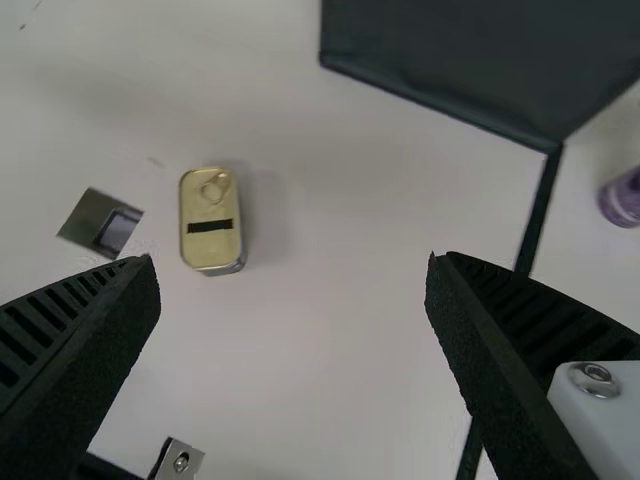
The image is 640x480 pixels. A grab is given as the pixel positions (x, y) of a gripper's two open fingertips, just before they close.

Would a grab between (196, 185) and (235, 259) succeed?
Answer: No

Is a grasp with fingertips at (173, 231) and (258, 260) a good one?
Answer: Yes

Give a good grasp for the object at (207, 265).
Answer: [[176, 230], [255, 221]]

